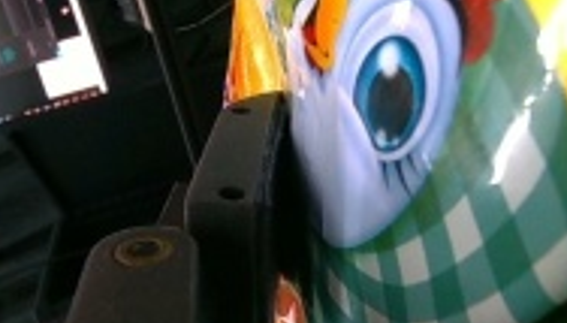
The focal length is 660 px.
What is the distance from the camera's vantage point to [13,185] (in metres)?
2.45

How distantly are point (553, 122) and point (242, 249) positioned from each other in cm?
4.7

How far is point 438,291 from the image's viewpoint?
65mm

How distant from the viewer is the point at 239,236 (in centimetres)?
8.6

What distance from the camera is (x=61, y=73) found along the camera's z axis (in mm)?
1930

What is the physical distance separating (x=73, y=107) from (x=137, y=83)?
0.21m

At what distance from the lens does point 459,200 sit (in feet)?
0.20

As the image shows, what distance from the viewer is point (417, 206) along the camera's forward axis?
66 mm

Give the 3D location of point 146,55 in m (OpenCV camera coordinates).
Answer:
(-0.420, -0.329, 2.075)

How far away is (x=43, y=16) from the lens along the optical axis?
1.90 metres

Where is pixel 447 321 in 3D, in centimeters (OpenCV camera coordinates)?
(1.6, 1.6, 6.4)

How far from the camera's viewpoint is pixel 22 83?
1917 millimetres

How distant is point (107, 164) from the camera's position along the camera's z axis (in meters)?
2.18

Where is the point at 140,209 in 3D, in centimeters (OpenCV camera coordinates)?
(-47.5, 16.1, 225.6)
